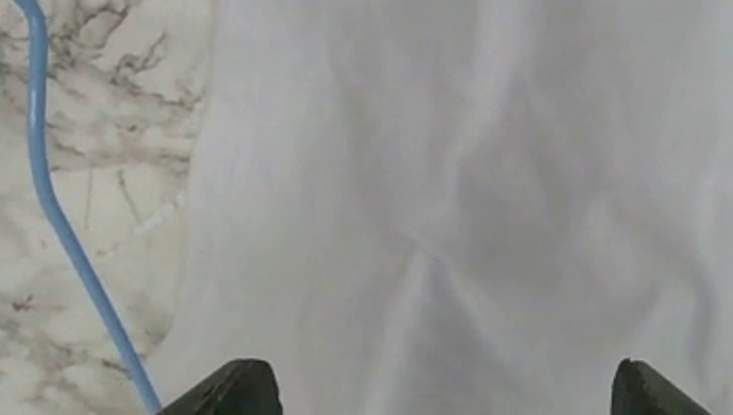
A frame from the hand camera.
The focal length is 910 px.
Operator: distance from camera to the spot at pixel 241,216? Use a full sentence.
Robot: The spot at pixel 241,216 has a depth from the camera of 39.2cm.
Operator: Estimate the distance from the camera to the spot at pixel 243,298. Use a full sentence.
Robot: Relative to the camera, the spot at pixel 243,298 sits at a depth of 39.2cm.
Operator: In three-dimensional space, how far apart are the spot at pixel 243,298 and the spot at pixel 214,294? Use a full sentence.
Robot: The distance from the spot at pixel 243,298 to the spot at pixel 214,294 is 1.5cm.
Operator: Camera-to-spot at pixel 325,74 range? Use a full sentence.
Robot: The depth at the spot at pixel 325,74 is 37.1cm.
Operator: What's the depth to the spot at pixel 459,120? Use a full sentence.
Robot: Seen from the camera, the spot at pixel 459,120 lies at a depth of 34.4cm.
